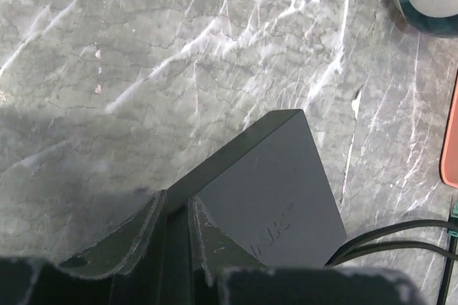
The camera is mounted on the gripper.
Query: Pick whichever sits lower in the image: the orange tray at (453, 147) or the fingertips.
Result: the fingertips
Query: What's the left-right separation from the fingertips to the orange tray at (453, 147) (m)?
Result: right 0.269
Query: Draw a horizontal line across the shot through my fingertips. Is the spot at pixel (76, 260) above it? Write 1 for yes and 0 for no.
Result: 0
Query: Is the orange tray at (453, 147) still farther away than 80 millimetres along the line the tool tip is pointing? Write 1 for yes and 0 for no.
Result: 1
